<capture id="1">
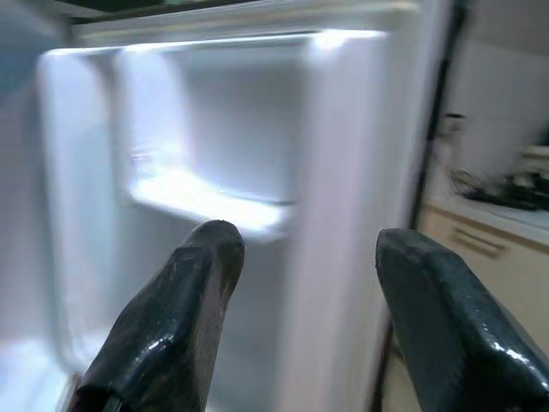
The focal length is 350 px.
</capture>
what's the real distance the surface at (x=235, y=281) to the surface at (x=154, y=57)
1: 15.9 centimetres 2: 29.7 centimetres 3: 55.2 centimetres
2
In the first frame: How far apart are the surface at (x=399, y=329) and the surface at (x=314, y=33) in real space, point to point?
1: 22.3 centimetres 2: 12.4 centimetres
1
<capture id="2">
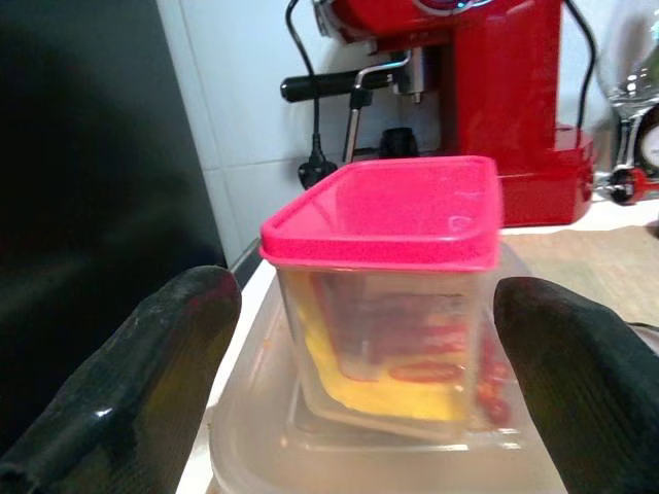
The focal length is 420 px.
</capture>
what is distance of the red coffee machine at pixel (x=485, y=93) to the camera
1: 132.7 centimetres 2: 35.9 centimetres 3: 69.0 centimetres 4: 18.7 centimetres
2
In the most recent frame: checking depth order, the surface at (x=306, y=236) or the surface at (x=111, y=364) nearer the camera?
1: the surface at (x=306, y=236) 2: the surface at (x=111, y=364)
2
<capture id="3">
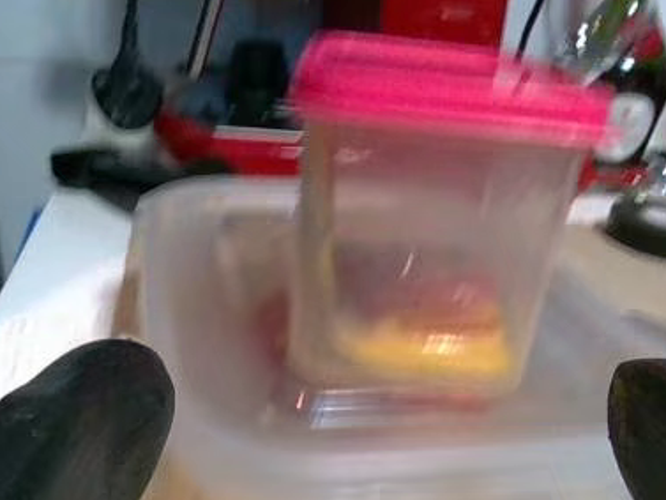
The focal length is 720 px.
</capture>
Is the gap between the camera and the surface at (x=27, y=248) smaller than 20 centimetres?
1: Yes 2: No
2
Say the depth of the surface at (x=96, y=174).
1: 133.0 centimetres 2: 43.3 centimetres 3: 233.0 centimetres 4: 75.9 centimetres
2
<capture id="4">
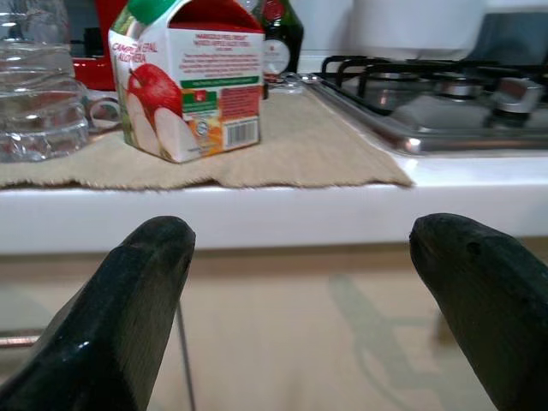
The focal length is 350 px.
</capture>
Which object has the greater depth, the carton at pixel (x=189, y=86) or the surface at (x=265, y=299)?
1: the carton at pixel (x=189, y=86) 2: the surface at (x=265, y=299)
2
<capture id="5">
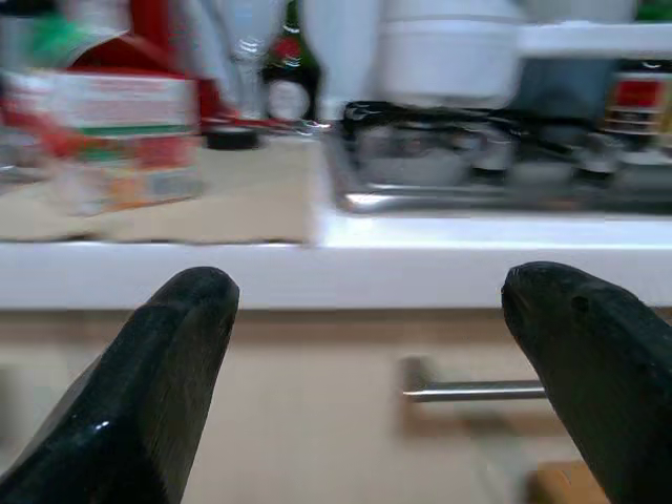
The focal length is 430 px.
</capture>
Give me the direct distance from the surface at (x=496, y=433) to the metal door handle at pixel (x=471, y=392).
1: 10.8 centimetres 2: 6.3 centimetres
2
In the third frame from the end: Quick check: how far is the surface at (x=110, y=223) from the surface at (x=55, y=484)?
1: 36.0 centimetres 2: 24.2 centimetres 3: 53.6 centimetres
1
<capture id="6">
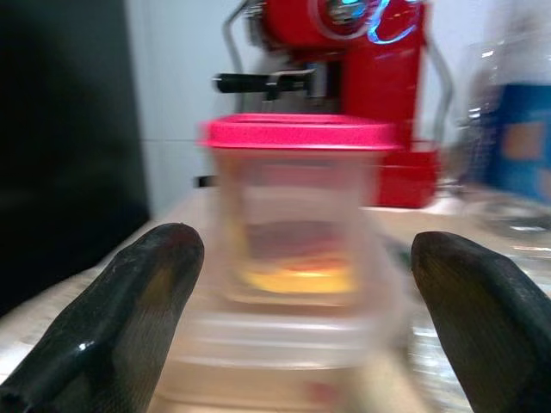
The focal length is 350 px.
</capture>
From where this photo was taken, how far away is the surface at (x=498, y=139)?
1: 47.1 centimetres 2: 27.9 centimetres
1
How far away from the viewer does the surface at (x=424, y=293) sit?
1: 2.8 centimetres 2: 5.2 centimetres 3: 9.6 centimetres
3
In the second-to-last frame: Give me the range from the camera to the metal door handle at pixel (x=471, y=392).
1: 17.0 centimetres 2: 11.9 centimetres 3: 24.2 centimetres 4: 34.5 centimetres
3
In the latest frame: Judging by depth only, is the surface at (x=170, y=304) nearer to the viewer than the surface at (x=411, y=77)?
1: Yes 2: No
1
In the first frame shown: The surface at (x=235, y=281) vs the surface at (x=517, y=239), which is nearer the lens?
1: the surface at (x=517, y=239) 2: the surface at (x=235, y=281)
2
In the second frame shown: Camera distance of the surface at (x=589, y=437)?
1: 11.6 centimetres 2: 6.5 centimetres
2
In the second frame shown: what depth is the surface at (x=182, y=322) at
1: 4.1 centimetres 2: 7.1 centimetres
2
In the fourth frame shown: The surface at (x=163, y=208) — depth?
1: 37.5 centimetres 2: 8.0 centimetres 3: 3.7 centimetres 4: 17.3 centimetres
4
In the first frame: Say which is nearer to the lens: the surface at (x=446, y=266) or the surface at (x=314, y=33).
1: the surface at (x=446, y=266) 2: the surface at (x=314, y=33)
1
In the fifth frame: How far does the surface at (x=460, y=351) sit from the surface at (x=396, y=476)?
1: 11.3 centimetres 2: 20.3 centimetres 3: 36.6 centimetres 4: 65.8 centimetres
1
